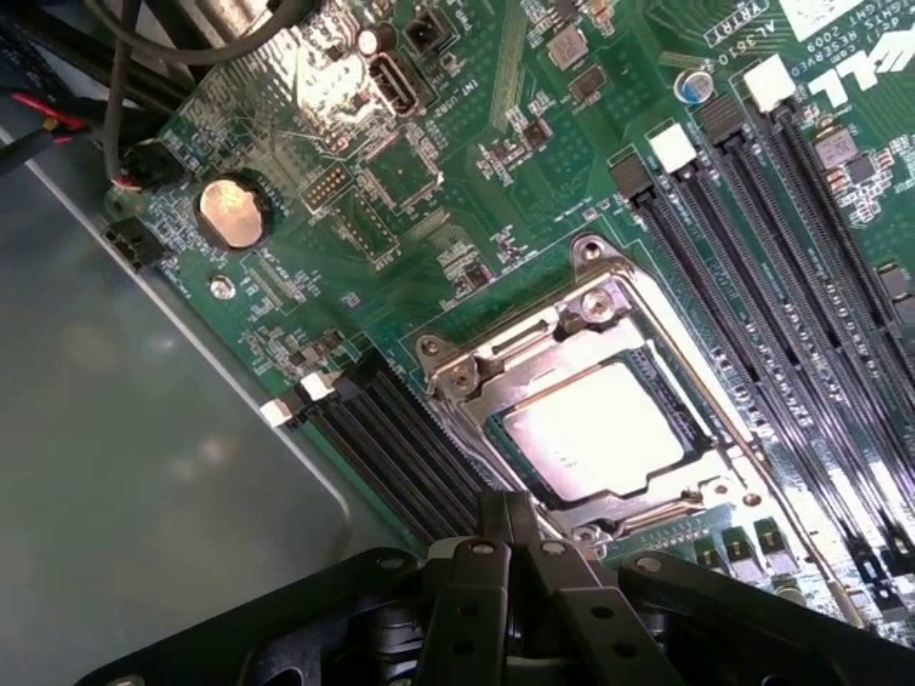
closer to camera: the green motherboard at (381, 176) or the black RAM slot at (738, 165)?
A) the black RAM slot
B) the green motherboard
A

